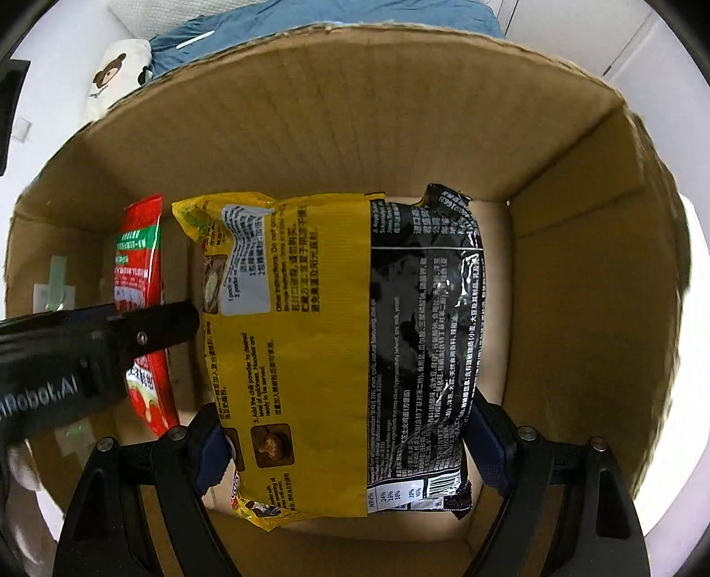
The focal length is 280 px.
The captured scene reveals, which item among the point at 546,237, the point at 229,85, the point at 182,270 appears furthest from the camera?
the point at 182,270

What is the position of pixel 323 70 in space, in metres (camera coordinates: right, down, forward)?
(-0.010, -0.069, 0.067)

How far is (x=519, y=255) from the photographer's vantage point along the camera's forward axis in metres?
0.122

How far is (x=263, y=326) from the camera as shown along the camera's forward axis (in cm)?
7.2

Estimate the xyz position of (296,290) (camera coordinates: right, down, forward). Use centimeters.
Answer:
(-1.5, 0.1, 7.2)

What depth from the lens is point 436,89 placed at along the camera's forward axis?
0.072 m

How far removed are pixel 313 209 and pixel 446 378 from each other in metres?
0.061

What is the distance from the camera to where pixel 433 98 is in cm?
7.6

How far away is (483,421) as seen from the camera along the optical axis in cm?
7.3

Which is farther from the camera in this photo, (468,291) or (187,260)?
(187,260)

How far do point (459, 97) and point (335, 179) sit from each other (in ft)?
0.255

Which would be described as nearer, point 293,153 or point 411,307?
point 411,307

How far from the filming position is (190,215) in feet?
0.256

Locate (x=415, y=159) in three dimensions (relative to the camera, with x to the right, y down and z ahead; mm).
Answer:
(28, -59, 116)

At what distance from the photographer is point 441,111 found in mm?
82

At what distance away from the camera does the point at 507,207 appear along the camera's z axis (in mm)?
131

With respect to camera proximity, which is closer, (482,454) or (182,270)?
(482,454)

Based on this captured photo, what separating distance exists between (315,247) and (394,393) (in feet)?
0.151

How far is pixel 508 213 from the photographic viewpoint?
0.431 feet

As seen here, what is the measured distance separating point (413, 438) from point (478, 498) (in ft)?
0.401

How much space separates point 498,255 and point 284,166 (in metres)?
0.118

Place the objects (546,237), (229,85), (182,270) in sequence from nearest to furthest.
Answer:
(229,85), (546,237), (182,270)

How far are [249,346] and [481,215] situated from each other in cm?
12.8
